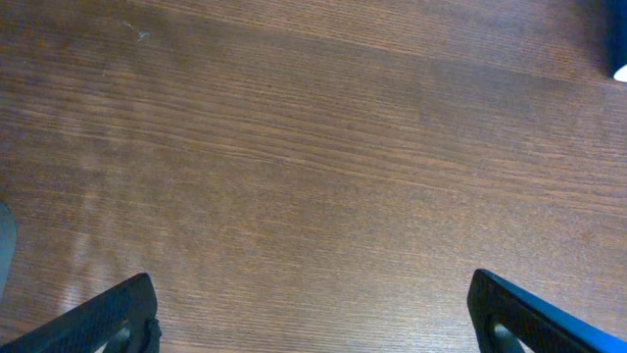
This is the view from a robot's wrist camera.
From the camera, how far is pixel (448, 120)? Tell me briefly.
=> It's 25.6 cm away.
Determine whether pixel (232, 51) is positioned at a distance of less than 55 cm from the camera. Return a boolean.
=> True
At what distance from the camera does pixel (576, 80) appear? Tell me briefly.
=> Close to 26.5 cm.
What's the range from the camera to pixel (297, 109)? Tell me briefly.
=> 24.9 cm from the camera.
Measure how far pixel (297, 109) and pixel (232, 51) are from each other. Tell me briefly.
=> That's roughly 6.8 cm.
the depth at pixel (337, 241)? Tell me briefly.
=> Pixel (337, 241) sits about 24.4 cm away.
